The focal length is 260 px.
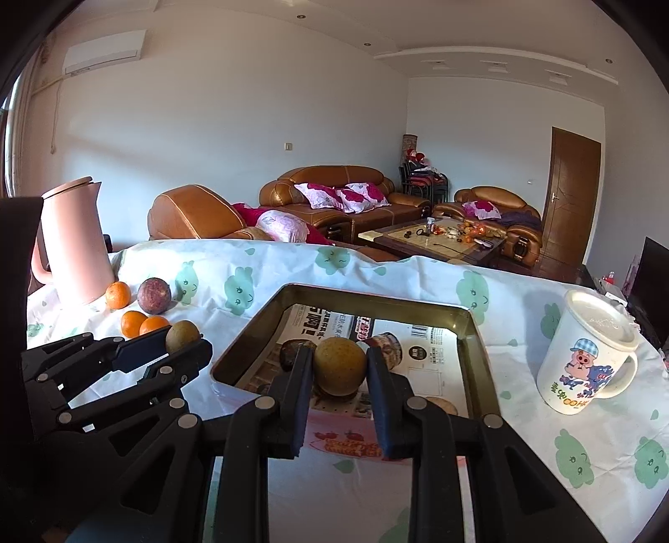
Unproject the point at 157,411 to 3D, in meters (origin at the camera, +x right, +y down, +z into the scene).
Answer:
(-0.067, 0.046, 0.070)

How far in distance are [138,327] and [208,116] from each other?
8.128 ft

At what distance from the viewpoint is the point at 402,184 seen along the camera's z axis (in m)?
3.926

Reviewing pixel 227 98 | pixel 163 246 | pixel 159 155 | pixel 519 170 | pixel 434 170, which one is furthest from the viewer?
pixel 434 170

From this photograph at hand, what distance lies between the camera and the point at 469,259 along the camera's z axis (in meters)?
1.403

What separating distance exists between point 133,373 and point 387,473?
0.817 ft

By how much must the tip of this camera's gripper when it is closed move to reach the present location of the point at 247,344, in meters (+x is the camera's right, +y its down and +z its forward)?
(-0.078, 0.012, 0.078)

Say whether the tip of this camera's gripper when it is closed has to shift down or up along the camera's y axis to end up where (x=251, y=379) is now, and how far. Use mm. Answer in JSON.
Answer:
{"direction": "down", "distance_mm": 43}

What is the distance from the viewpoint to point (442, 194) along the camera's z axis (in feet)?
12.302

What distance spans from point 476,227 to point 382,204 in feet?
4.442

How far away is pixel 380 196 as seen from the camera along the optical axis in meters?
3.030

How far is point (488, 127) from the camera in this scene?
2.965 meters

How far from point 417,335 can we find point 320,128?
322.7 cm

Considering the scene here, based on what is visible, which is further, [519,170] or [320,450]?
[519,170]

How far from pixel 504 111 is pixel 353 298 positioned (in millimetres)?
4508

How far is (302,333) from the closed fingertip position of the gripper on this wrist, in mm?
142

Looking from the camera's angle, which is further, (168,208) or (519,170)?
(519,170)

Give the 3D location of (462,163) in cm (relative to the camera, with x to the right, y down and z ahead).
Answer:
(205.0, -203.6, 349.1)

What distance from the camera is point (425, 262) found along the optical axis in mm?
305

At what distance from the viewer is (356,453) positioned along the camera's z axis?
0.146 m

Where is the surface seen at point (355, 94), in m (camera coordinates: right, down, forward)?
(0.252, -2.734, 2.875)

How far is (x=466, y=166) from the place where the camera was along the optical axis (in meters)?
3.470

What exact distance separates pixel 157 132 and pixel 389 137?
344.5 centimetres

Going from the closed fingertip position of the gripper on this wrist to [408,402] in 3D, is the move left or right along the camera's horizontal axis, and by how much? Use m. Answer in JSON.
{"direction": "right", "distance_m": 0.022}

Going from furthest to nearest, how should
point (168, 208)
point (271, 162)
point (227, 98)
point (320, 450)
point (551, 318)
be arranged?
point (271, 162)
point (227, 98)
point (168, 208)
point (551, 318)
point (320, 450)

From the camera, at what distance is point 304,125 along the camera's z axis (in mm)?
2578
